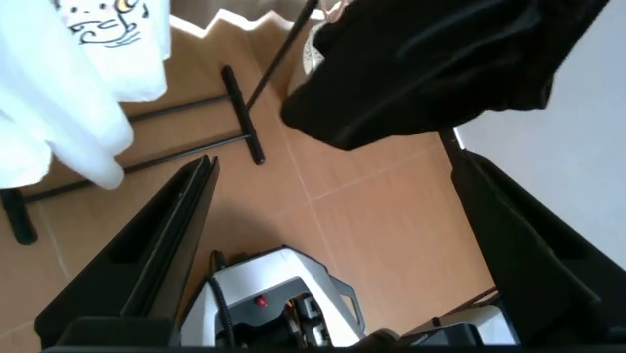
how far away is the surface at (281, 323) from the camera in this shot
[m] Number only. 0.979
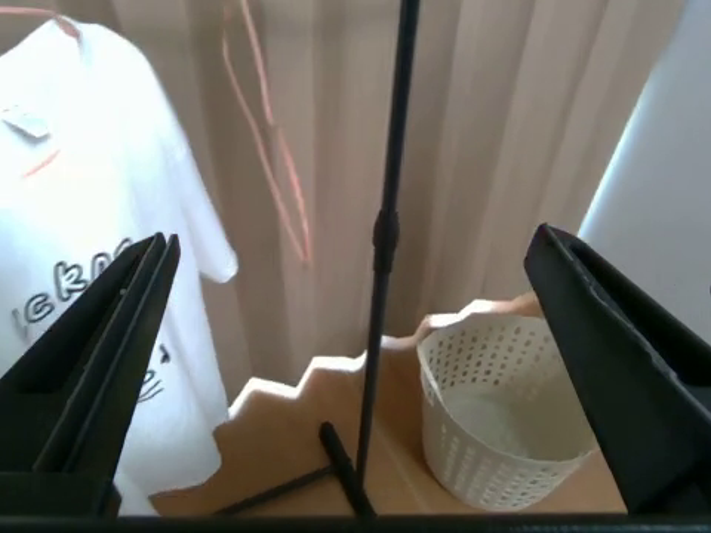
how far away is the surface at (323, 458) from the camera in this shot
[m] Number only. 1.257
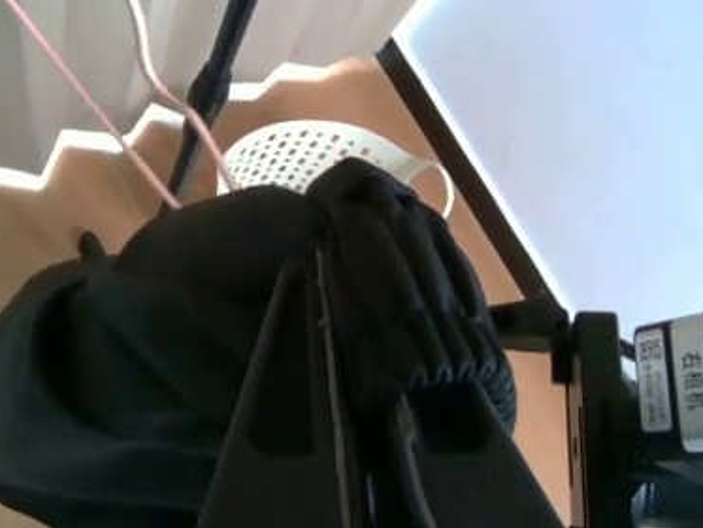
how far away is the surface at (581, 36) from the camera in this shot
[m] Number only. 1.328
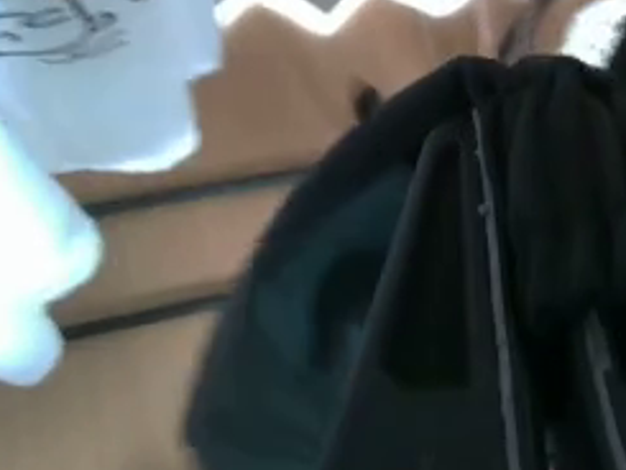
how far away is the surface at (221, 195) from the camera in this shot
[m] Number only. 1.265
